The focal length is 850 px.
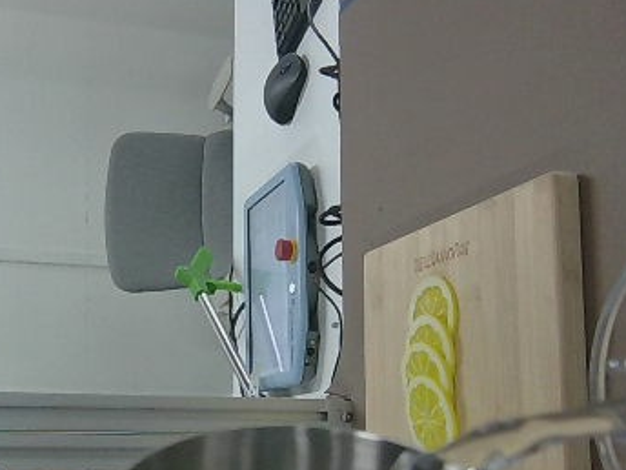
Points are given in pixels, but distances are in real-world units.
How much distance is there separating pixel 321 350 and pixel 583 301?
2.028ft

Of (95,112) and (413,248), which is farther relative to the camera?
(95,112)

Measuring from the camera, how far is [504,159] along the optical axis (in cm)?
56.1

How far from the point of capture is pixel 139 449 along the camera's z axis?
2.125ft

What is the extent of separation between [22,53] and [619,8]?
2.567 metres

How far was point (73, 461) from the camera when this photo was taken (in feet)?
2.071

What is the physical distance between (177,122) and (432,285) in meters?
2.397

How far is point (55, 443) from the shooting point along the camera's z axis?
2.064 ft

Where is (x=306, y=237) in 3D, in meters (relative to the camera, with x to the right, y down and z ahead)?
(-0.009, 0.004, 1.100)

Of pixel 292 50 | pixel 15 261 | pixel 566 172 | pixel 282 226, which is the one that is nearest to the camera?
pixel 566 172

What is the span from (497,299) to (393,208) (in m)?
0.189

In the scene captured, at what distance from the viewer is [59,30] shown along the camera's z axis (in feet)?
9.224

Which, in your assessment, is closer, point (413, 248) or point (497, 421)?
point (497, 421)

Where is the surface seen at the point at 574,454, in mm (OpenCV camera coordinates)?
(137, 116, 454)

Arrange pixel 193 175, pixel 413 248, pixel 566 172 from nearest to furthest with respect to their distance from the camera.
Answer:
1. pixel 566 172
2. pixel 413 248
3. pixel 193 175

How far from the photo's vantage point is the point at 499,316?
520 millimetres

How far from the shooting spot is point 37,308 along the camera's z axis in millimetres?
2545

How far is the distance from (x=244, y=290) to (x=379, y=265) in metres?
0.650

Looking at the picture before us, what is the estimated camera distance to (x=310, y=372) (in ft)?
3.546

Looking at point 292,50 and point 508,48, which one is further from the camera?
point 292,50

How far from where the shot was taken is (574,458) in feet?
1.488

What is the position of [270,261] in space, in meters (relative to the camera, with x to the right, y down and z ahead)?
(-0.061, 0.038, 1.212)

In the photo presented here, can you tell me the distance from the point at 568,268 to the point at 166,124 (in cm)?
250.6
